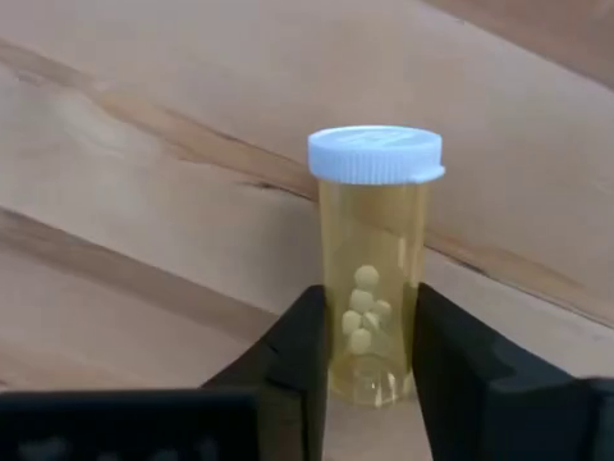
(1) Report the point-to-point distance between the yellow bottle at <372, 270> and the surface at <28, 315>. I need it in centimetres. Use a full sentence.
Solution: The real-world distance between the yellow bottle at <372, 270> and the surface at <28, 315> is approximately 11.1cm.
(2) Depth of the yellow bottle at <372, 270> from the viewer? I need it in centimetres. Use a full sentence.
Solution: From the viewpoint of this photo, the yellow bottle at <372, 270> is 9.2cm away.
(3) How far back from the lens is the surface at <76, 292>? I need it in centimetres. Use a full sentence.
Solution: The distance between the camera and the surface at <76, 292> comes out to 12.9cm.
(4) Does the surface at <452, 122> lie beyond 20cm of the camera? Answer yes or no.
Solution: no
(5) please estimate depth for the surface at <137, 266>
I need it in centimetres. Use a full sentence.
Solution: Relative to the camera, the surface at <137, 266> sits at a depth of 12.4cm.
